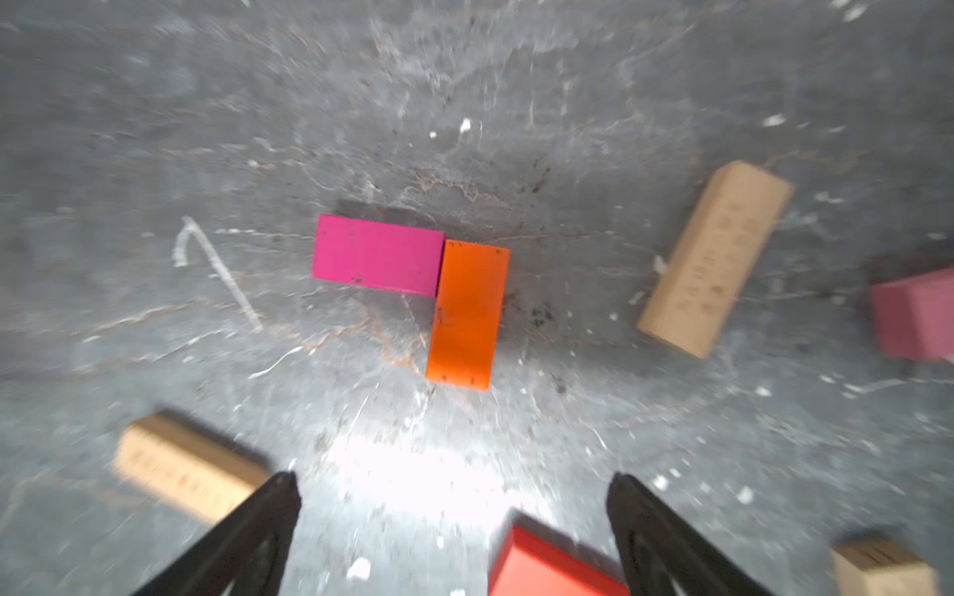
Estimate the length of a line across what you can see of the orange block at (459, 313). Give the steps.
Actual size ≈ 2.9 cm
Opposite edges: (436, 310), (499, 320)
Size in pixels = √((499 − 436)² + (320 − 310)²) = 64 px
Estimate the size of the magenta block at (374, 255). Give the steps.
Actual size ≈ 5.9 cm
Opposite edges: (315, 246), (440, 265)
Size in pixels = √((440 − 315)² + (265 − 246)²) = 126 px
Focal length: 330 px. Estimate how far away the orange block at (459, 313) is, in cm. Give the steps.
Depth = focal length × actual size / size in pixels = 330 × 2.9 / 64 = 15.0 cm
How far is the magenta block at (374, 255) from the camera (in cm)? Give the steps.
Depth = focal length × actual size / size in pixels = 330 × 5.9 / 126 = 15.5 cm
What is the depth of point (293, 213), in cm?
17.2
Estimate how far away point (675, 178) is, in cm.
15.4
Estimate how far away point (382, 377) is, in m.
0.17
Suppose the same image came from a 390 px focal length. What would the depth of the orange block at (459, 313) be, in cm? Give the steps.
Depth = focal length × actual size / size in pixels = 390 × 2.9 / 64 = 17.7 cm
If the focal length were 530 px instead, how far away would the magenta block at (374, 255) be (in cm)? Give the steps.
Depth = focal length × actual size / size in pixels = 530 × 5.9 / 126 = 24.8 cm
